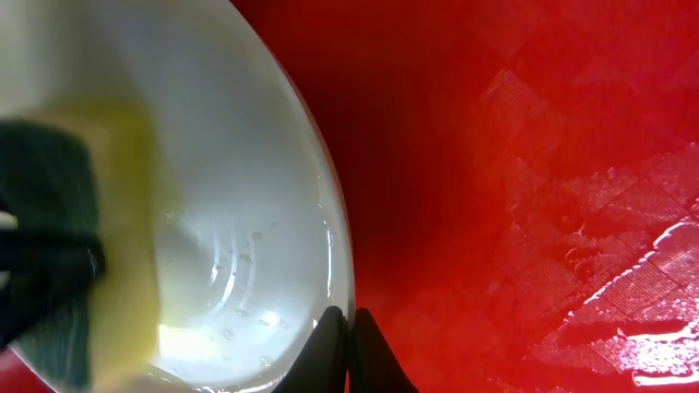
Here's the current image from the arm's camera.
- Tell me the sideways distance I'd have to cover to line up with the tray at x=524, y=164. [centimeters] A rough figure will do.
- 4 centimeters right, roughly.
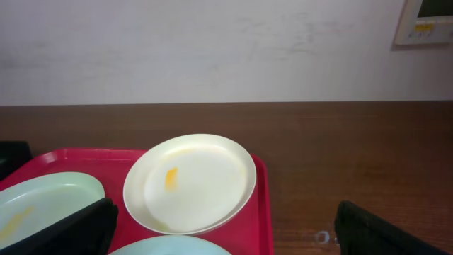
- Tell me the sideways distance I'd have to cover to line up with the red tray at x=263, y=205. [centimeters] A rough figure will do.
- 5 centimeters right, roughly.
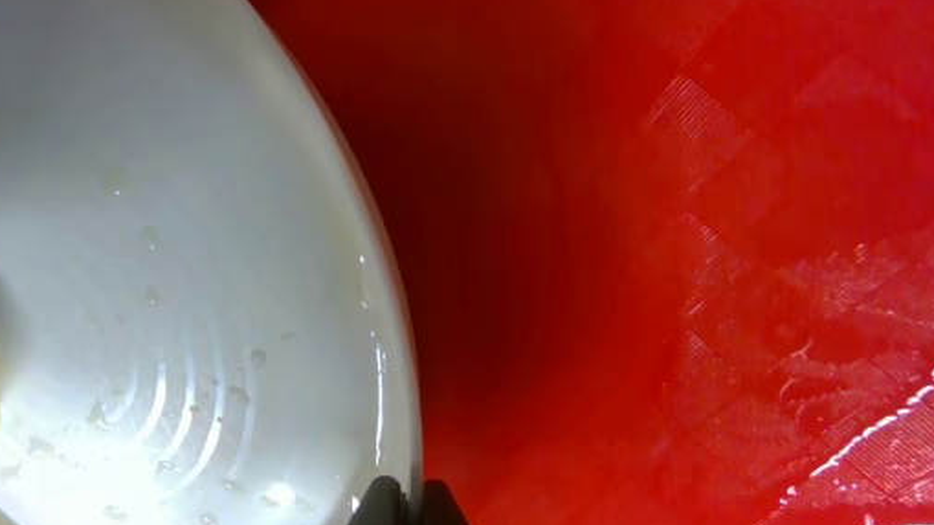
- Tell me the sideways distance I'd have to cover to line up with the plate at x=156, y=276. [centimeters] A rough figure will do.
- 5 centimeters left, roughly.
